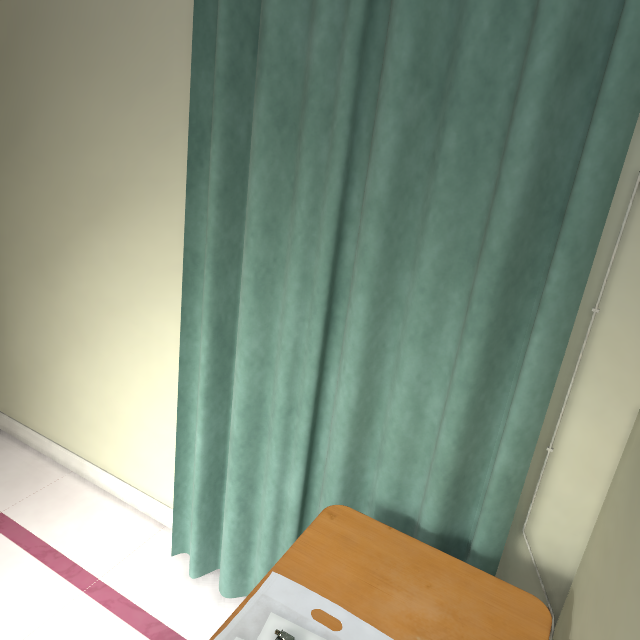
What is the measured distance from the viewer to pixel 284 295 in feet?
5.303

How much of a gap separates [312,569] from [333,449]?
38.8 centimetres

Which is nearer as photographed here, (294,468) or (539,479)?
(539,479)

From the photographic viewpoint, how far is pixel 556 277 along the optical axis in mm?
1214

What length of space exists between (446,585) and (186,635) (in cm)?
108.9

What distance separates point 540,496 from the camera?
1.526m

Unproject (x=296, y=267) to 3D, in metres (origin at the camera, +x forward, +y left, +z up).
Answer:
(1.554, 0.066, 0.148)

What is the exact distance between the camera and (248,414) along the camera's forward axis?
1.782 meters

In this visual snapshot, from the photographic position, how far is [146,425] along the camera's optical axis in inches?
90.47

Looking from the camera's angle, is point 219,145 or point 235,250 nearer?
point 219,145

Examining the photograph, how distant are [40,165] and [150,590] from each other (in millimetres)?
1705

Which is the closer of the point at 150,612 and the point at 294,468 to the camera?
the point at 294,468

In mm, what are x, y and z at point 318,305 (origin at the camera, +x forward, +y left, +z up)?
(1562, 4, 41)

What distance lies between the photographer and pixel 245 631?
114.7 cm

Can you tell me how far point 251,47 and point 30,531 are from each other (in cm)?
205.8

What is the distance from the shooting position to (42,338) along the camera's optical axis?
2499 millimetres

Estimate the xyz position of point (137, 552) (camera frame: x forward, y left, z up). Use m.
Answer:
(2.244, 0.743, -0.947)

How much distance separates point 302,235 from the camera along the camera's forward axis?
4.980 feet

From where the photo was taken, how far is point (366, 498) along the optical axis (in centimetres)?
171.4

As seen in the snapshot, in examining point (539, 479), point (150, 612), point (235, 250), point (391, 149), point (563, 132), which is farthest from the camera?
point (150, 612)

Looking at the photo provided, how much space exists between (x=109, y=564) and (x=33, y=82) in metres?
1.879

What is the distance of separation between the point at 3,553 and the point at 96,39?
6.398 ft

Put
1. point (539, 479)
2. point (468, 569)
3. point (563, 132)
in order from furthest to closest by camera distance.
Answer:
point (539, 479) > point (468, 569) > point (563, 132)
